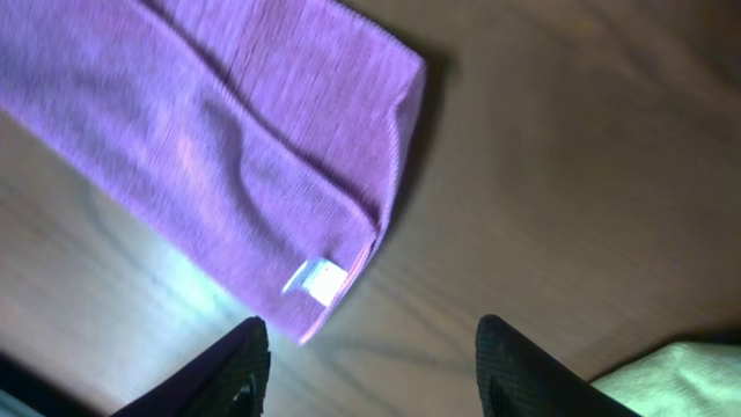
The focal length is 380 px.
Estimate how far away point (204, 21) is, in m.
0.205
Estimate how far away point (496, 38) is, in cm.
19.1
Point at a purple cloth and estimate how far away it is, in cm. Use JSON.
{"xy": [227, 108], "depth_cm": 20.9}
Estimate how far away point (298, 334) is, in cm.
23.2
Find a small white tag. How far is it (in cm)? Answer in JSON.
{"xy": [320, 277], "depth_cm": 21.9}
